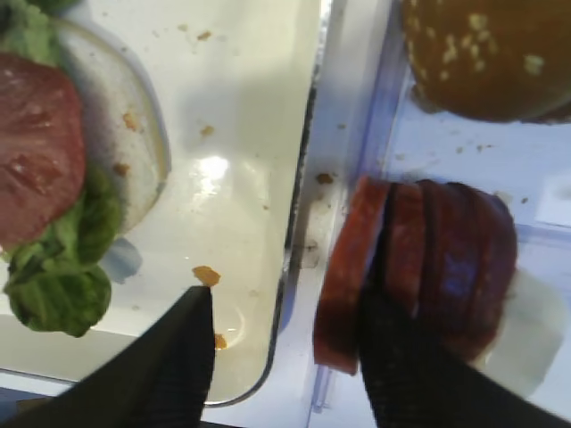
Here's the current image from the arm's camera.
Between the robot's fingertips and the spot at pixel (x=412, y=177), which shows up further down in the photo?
the robot's fingertips
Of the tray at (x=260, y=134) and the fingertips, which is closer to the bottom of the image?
the fingertips
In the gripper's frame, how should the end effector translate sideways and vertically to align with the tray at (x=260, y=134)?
left: 0.010 meters, up: 0.030 meters
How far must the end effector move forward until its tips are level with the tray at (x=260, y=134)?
0.060 meters
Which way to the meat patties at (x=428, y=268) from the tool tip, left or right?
right
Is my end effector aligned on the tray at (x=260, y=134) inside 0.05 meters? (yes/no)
yes
